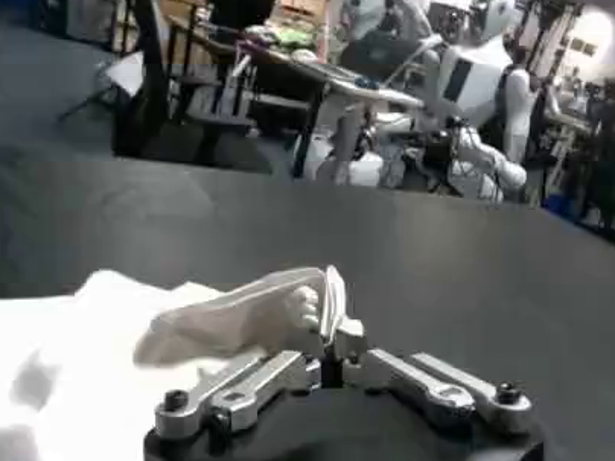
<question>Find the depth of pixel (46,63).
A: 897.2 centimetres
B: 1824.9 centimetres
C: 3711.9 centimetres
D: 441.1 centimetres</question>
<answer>D</answer>
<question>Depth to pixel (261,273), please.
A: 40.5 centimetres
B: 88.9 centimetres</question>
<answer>A</answer>
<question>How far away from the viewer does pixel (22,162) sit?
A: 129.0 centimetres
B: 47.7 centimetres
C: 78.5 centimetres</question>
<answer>B</answer>
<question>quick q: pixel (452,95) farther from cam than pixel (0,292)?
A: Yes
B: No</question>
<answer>A</answer>
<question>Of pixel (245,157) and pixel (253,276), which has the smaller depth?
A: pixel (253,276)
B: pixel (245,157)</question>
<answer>A</answer>
